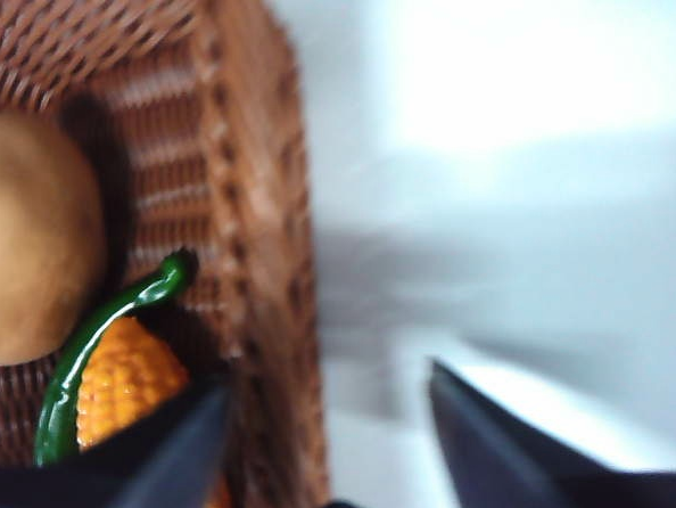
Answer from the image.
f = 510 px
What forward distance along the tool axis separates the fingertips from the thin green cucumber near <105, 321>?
Approx. 59 millimetres.

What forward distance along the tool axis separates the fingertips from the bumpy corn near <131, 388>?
Approx. 31 millimetres.

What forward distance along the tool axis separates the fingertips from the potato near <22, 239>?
Approx. 50 millimetres.

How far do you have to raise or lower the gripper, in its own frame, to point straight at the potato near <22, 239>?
Up: 23 millimetres.

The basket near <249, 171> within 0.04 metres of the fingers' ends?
No.

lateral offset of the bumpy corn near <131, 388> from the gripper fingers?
Left: 63 millimetres.

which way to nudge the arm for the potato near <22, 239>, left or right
Left.

